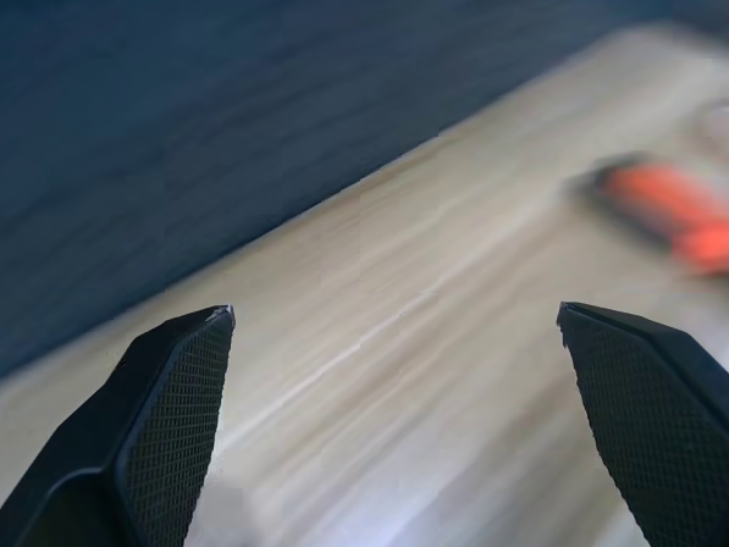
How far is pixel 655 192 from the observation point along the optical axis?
1.122ft

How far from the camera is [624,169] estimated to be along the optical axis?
35.7 cm

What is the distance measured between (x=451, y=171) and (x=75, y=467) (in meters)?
0.330

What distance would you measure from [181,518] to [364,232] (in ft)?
0.836

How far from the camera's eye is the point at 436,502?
221 millimetres

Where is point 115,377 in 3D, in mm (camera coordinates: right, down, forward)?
(-37, 15, 70)

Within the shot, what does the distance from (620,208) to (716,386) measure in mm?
303

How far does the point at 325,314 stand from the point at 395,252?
63mm

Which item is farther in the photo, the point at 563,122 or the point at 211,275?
the point at 563,122

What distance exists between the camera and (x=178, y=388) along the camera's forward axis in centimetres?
7.4

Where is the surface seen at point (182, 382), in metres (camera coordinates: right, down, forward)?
(-0.029, 0.017, 0.076)

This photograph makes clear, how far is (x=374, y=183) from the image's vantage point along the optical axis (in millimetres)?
347

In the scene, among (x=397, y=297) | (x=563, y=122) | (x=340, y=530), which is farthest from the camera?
(x=563, y=122)

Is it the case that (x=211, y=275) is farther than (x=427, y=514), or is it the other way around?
(x=211, y=275)

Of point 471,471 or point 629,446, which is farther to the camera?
point 471,471

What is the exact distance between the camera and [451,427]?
24.2 cm

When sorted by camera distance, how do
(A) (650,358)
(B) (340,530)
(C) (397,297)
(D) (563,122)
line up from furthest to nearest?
(D) (563,122), (C) (397,297), (B) (340,530), (A) (650,358)

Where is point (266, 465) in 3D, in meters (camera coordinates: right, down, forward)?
(-0.047, 0.093, 0.231)

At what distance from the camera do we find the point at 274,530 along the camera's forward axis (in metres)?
0.214

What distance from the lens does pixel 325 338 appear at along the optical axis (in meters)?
0.271

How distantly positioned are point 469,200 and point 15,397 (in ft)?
0.972

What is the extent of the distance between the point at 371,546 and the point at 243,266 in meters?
0.172

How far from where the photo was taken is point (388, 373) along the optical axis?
26.0 centimetres
